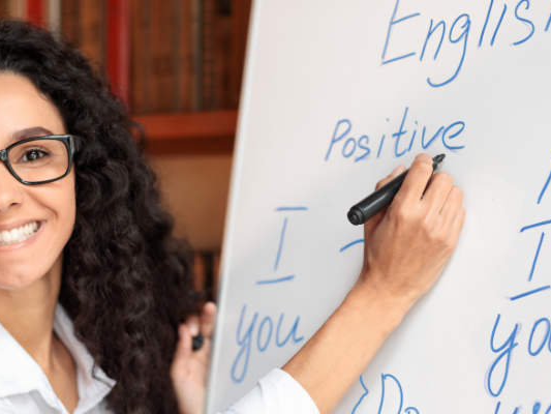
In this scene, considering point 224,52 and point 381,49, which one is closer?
point 381,49

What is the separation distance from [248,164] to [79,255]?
32cm

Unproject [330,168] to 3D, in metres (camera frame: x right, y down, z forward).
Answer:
(0.07, -0.05, 0.67)

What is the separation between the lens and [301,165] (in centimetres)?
70

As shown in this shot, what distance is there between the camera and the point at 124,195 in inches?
34.2

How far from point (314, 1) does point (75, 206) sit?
17.9 inches

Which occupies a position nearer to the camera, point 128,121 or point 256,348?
point 256,348

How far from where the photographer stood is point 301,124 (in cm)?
71

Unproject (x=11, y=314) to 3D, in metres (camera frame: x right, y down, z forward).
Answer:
(-0.40, 0.16, 0.82)

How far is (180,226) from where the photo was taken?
1.30m

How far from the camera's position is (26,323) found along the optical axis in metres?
0.84

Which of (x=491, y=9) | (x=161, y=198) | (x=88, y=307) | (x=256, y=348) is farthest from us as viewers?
(x=161, y=198)

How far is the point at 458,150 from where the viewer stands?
0.59 meters

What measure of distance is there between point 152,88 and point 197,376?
1.81 feet

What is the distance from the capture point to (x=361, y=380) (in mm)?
624

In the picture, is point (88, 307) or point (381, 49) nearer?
point (381, 49)

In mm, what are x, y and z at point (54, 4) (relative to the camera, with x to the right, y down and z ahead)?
(-461, -421, 1142)

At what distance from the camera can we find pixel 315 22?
2.32 ft

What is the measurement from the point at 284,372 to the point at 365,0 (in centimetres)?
44

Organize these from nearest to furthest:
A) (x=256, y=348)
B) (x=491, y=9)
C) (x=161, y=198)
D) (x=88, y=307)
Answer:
(x=491, y=9)
(x=256, y=348)
(x=88, y=307)
(x=161, y=198)

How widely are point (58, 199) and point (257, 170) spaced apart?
0.27 meters

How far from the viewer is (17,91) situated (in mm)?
720
